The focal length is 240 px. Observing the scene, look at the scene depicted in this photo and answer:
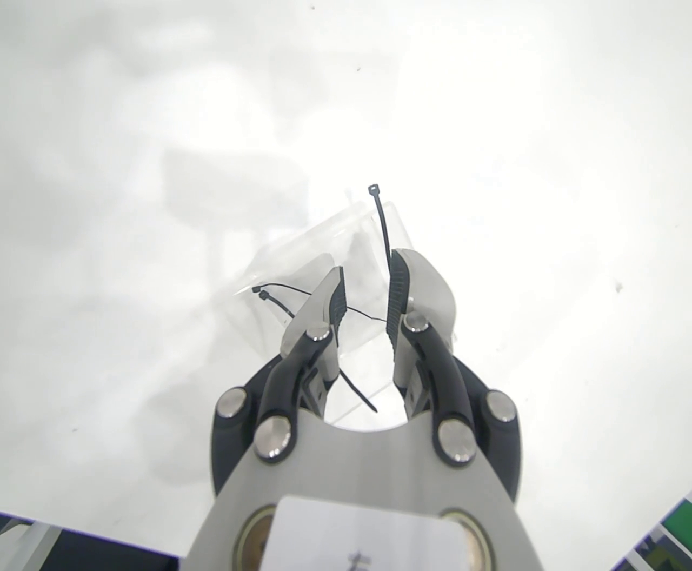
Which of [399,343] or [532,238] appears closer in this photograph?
[399,343]

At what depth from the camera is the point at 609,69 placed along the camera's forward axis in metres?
0.169

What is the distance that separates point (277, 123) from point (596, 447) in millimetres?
446

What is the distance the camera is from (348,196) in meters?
0.149

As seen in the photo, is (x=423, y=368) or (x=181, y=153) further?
(x=181, y=153)

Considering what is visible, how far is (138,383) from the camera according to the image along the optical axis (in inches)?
5.63

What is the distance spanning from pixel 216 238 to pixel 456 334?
7.11 inches

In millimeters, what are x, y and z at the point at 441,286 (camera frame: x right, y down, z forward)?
(31, 8, 100)

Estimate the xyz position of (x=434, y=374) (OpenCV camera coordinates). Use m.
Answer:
(0.020, 0.032, 0.070)

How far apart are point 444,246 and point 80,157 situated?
0.667ft

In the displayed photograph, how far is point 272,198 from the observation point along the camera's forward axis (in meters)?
0.139

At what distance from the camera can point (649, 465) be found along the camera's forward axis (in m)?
0.316

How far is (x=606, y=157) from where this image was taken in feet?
0.610

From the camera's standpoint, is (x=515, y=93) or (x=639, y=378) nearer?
(x=515, y=93)

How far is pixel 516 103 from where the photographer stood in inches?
6.28

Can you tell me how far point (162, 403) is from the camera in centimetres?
14.9

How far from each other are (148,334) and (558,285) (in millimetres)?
297
